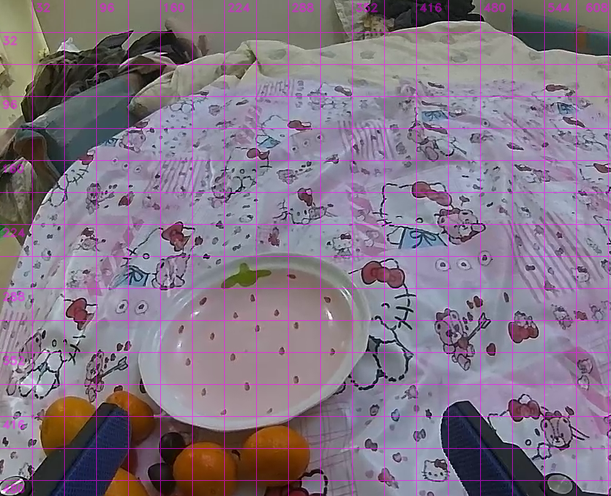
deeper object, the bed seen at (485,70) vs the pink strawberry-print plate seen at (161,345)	the bed
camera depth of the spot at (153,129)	26 inches
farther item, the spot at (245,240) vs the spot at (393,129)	the spot at (393,129)
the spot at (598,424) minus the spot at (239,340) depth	-6 inches
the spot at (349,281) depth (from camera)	13 inches
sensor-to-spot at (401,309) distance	12 inches
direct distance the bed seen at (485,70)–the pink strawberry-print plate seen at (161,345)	42 inches
